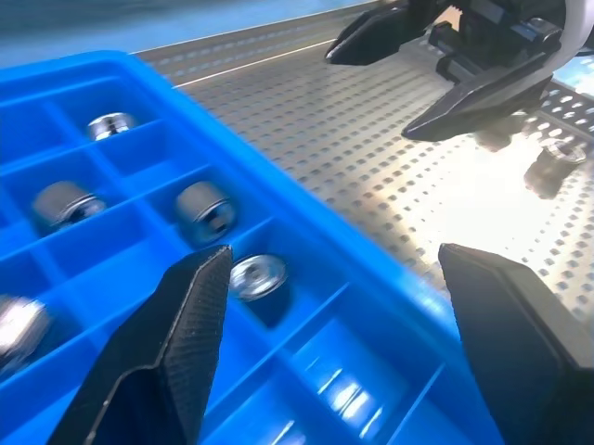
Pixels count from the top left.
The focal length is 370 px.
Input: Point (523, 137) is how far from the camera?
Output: 16.2in
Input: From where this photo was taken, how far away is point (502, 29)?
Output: 6.9in
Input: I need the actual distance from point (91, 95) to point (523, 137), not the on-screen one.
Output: 17.0in
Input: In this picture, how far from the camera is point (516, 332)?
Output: 2.7in
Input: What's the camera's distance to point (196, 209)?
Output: 8.2in
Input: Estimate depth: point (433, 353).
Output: 6.5in
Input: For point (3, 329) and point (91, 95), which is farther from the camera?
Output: Point (91, 95)
